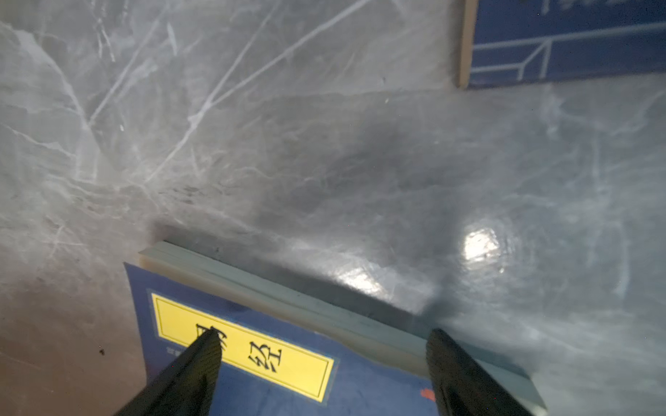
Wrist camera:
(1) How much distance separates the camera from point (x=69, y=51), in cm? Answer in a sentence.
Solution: The camera sees point (x=69, y=51) at a depth of 10.7 cm.
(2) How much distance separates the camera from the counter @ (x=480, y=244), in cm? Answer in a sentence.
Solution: The camera sees the counter @ (x=480, y=244) at a depth of 9.5 cm.
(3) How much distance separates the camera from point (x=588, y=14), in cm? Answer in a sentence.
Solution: The camera sees point (x=588, y=14) at a depth of 6.4 cm.
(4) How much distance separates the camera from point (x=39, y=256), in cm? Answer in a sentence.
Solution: The camera sees point (x=39, y=256) at a depth of 15.2 cm.
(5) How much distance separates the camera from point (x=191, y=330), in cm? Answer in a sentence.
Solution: The camera sees point (x=191, y=330) at a depth of 11.8 cm.
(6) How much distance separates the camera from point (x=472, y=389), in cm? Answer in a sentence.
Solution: The camera sees point (x=472, y=389) at a depth of 6.9 cm.
